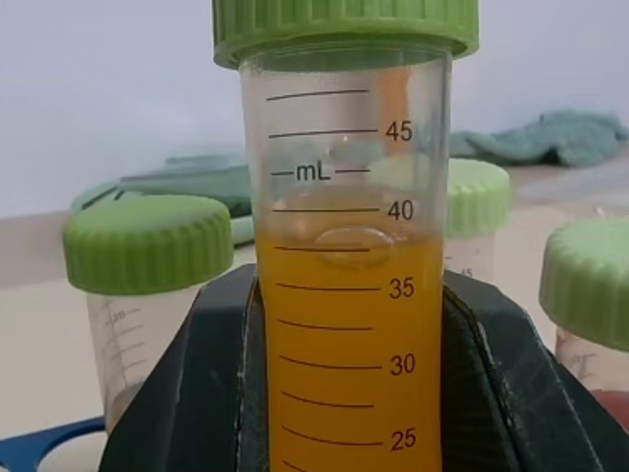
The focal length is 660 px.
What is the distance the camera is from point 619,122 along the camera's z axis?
2.517 feet

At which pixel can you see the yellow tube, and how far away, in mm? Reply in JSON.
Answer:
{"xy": [352, 331], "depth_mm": 81}

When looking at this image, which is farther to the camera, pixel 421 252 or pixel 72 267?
pixel 72 267

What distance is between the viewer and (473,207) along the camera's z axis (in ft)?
0.480

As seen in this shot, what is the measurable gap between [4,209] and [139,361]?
483 mm

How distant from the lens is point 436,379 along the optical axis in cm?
8.7

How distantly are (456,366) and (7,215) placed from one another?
1.800 ft

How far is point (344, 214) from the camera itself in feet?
0.261

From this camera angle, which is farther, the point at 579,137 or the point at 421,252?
the point at 579,137

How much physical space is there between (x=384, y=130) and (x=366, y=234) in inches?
0.49

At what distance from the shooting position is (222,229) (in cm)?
13.2

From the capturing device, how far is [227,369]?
71 millimetres

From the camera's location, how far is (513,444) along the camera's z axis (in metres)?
0.062

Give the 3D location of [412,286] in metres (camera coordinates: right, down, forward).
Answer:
(0.012, 0.006, 0.082)

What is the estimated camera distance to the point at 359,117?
0.256ft

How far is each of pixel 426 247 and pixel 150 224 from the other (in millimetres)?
61

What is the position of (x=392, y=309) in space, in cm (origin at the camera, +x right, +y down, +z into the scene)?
(1.0, 0.9, 8.1)
